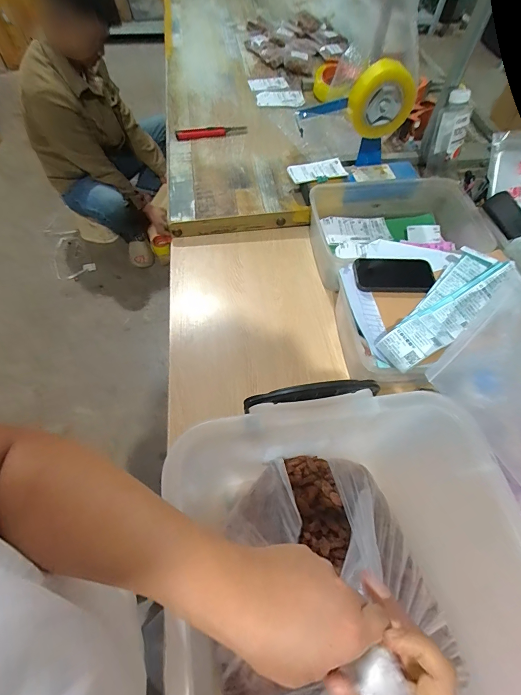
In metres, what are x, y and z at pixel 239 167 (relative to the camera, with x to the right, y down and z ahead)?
(-0.057, -0.474, 0.890)

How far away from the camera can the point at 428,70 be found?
1.18 m

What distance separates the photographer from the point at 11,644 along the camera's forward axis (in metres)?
0.15

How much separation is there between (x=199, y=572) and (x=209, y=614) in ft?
0.07

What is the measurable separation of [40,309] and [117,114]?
929 mm

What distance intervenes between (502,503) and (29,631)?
0.38 metres

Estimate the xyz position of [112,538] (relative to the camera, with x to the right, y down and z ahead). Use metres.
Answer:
(-0.098, 0.126, 0.223)

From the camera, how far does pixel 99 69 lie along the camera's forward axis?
123.7 centimetres

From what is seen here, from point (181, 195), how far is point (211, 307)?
31.2 cm

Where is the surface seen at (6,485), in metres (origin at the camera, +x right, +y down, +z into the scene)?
(-0.169, 0.092, 0.225)

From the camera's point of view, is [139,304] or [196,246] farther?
[139,304]

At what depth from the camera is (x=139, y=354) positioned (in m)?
1.52

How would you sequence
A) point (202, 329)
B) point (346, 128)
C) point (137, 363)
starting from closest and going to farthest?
point (202, 329) → point (346, 128) → point (137, 363)

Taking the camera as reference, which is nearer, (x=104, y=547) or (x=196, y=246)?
(x=104, y=547)

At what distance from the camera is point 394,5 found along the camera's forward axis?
2.970 feet

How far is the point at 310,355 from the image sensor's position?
694 millimetres

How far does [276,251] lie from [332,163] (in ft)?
0.81

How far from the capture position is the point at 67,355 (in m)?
1.60

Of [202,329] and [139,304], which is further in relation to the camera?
[139,304]

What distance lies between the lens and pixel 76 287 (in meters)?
1.62

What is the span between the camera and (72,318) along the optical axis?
5.259 ft

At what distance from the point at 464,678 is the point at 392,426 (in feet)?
0.85

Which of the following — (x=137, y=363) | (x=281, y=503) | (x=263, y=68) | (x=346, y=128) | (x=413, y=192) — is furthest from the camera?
(x=137, y=363)
